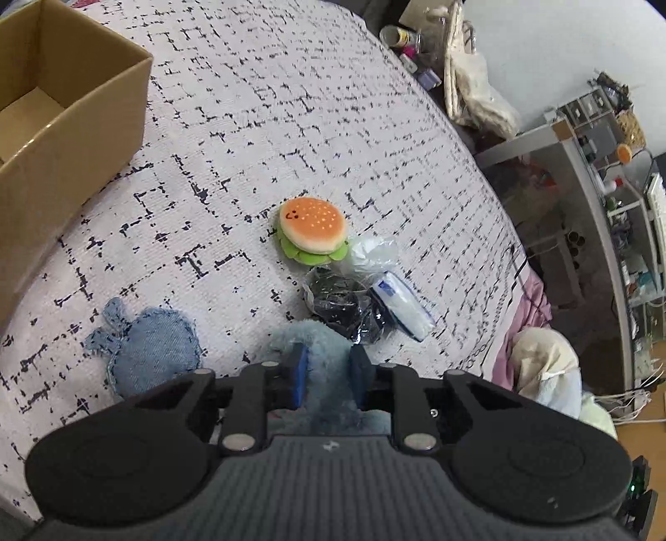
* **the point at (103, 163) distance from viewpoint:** 13.8 cm.
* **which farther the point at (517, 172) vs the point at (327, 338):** The point at (517, 172).
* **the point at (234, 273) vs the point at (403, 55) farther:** The point at (403, 55).
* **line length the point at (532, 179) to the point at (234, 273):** 89.9 cm.
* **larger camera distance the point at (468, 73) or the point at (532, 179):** The point at (532, 179).
